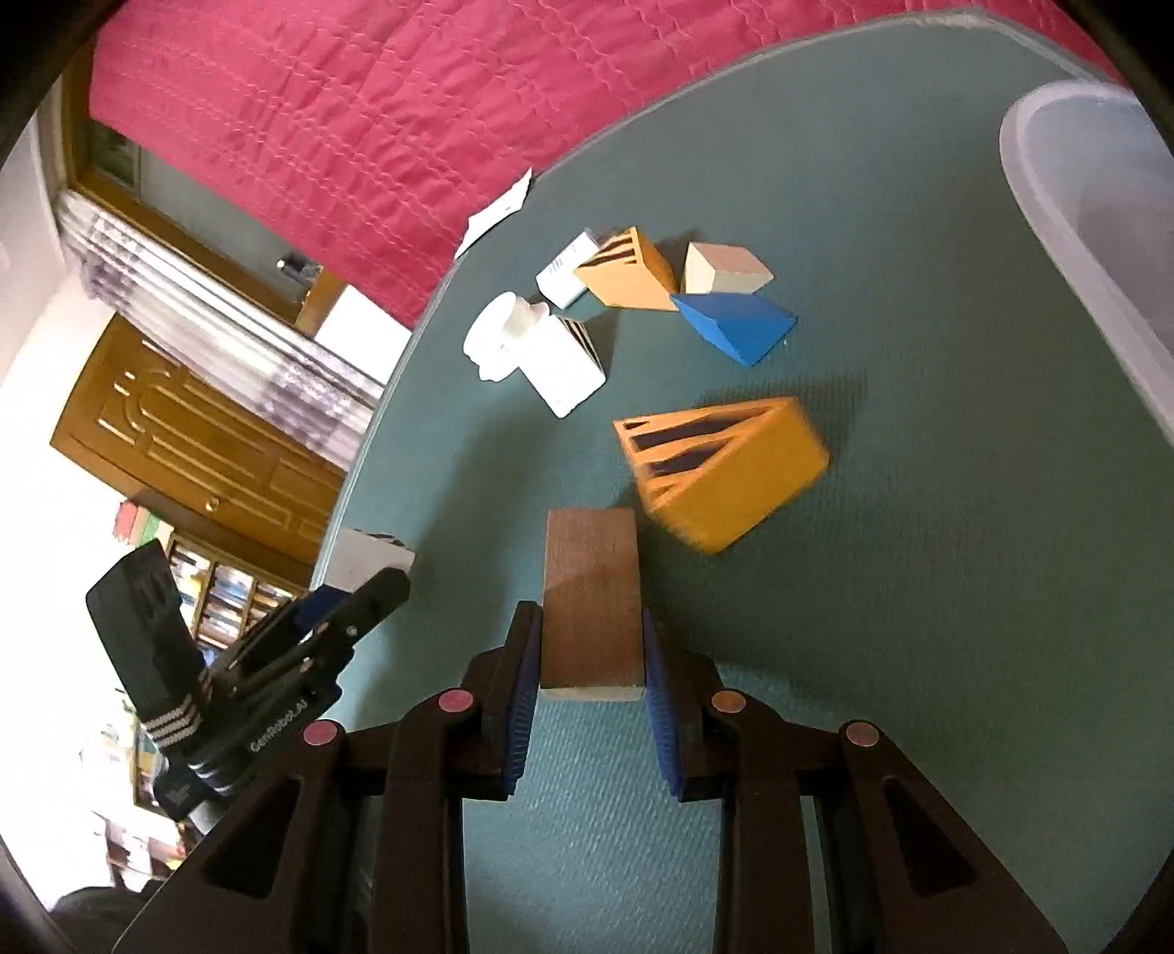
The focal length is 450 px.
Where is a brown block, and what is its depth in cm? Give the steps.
Location: (591, 599)
Endpoints: (542, 603), (643, 603)
Apparent size = 643 − 542 = 101 px
Real size ≈ 2.7 cm
Depth = focal length × real size / apparent size = 450 × 2.7 / 101 = 12.0 cm
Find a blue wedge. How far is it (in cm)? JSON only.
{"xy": [738, 327], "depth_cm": 13.1}
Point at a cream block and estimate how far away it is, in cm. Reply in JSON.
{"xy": [727, 268], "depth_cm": 14.6}
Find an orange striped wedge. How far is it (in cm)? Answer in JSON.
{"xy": [723, 470], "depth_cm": 10.0}
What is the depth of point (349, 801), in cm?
5.6
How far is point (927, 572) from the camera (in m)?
0.079
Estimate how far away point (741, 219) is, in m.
0.173
